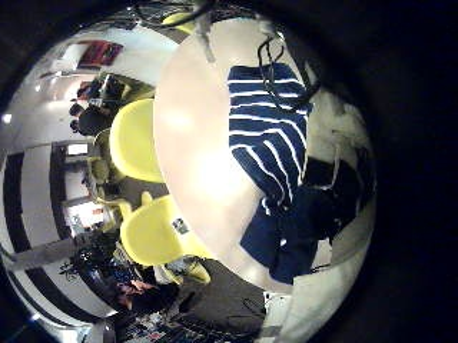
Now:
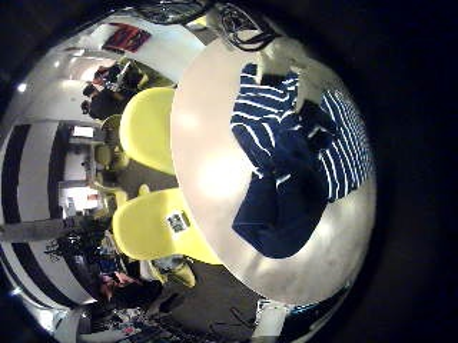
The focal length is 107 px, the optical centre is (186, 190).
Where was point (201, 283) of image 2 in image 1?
[214, 279]
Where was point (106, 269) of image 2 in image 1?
[122, 279]
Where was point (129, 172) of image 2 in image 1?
[129, 181]
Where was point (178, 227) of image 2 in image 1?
[183, 230]
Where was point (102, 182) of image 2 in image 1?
[104, 196]
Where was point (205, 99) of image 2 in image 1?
[182, 109]
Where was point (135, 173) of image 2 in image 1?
[134, 182]
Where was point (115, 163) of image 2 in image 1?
[113, 175]
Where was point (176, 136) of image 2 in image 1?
[162, 150]
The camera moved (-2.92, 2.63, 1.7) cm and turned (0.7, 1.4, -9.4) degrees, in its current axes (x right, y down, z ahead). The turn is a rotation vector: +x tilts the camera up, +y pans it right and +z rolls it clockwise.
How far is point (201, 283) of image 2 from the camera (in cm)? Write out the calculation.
Match in image 1: (214, 279)
Lens distortion: too large to triangulate
Depth ≈ 117.0 cm
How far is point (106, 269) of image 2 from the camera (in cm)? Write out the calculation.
Match in image 1: (122, 279)
Lens distortion: too large to triangulate
Depth ≈ 98.7 cm
